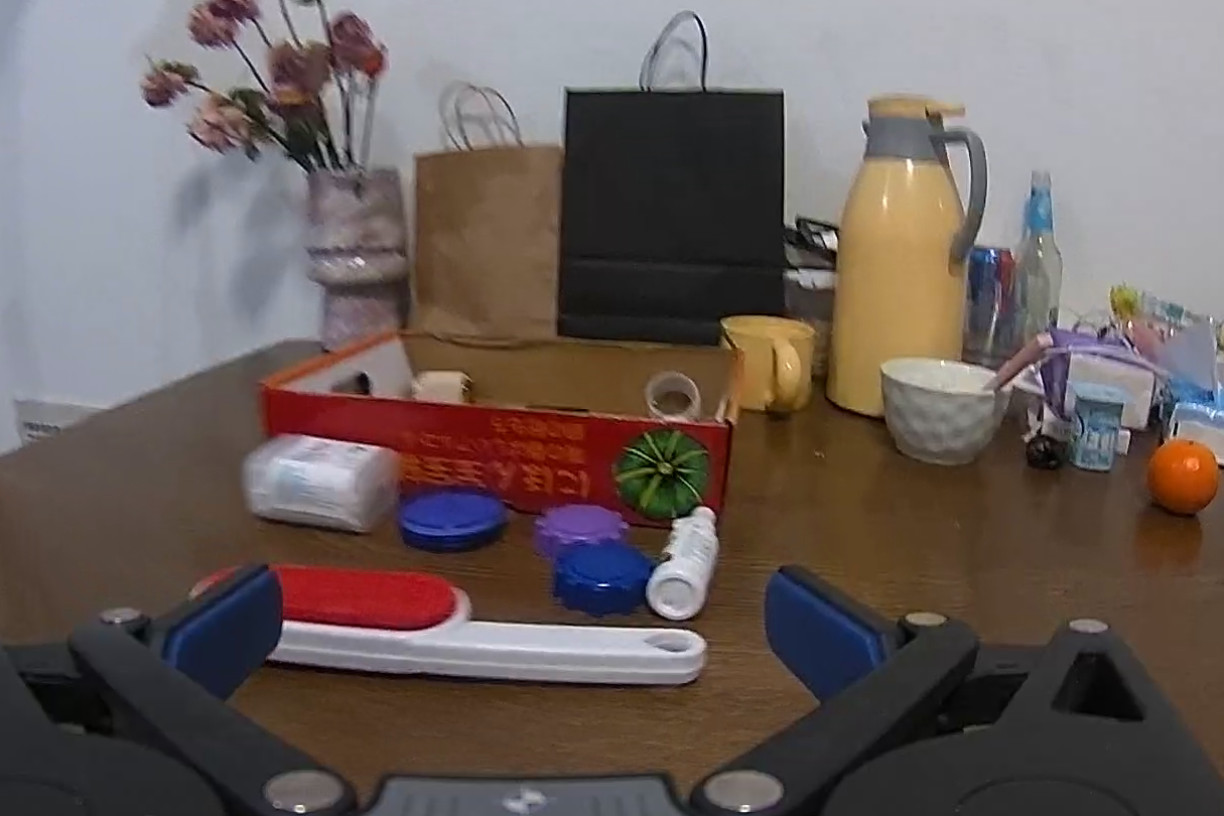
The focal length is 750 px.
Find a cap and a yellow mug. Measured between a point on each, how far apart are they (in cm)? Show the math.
Cap: at (600, 579), depth ≈ 36.3 cm
Yellow mug: at (779, 347), depth ≈ 66.3 cm
Offset across the image ≈ 23.7 cm
Depth offset = 66.3 - 36.3 = 30.0 cm
Straight-line distance = sqrt(offset across the image^2 + depth offset^2) = sqrt(23.7^2 + 30.0^2) = 38.2 cm
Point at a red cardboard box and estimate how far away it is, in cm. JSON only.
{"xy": [561, 424], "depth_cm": 45.2}
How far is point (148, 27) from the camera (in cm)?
103.6
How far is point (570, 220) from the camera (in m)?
0.839
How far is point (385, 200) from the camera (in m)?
0.910
